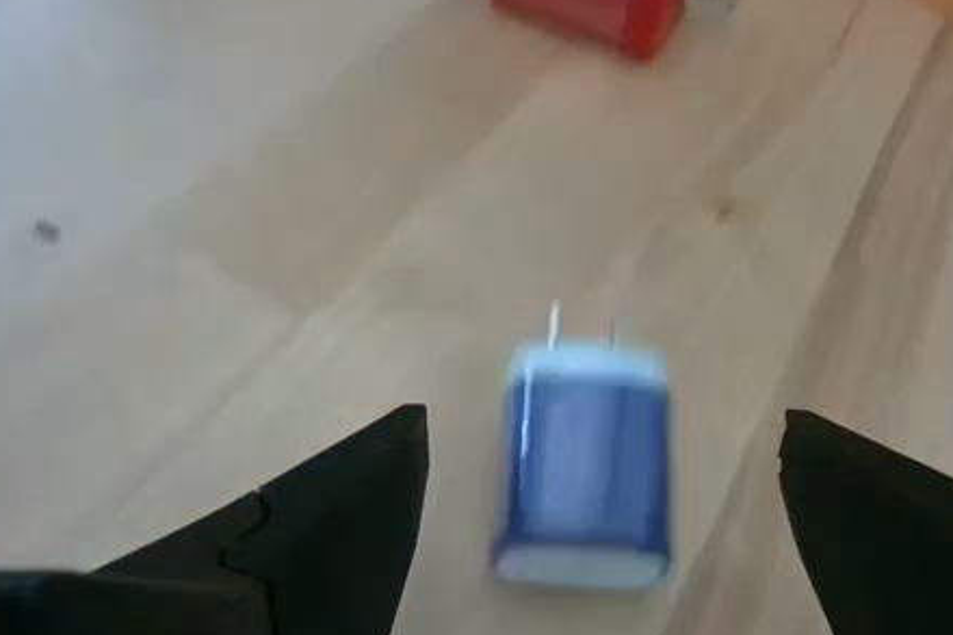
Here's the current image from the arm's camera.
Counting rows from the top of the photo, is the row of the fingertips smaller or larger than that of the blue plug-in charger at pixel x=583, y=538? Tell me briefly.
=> The row number is smaller for the fingertips.
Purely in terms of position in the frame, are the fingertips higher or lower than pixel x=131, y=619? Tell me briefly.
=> The fingertips are higher in the frame.
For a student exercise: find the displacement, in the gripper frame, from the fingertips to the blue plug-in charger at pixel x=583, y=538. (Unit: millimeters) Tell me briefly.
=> Go 3 mm left, 12 mm down and 9 mm back.
